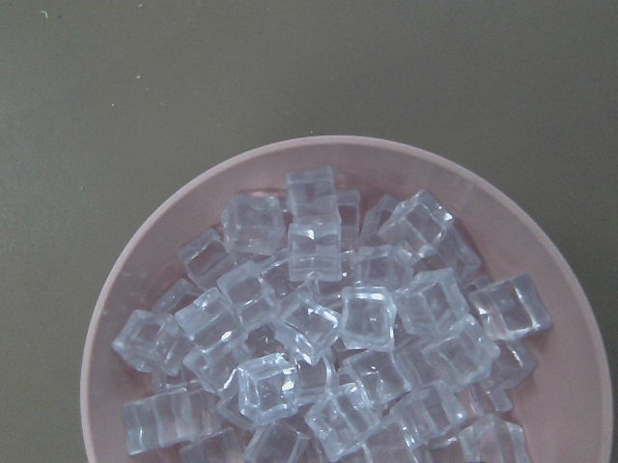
<question>Compared to 1 cm, is the ice located at (x=509, y=308) wider?</question>
<answer>yes</answer>
